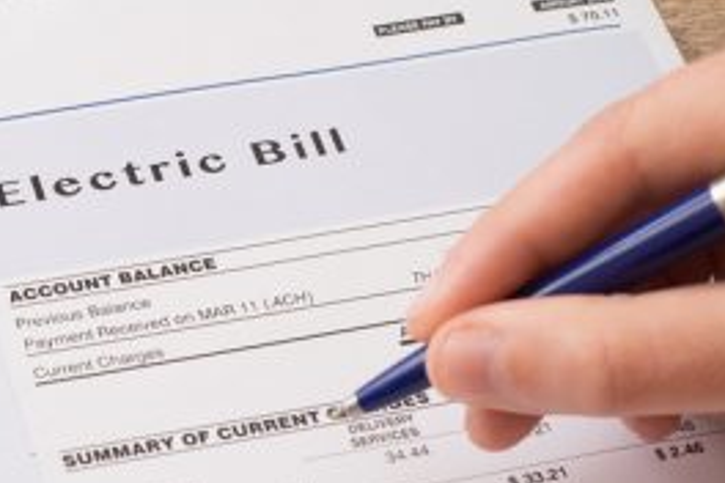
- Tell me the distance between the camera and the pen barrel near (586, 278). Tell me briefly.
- Around 0.426 m.
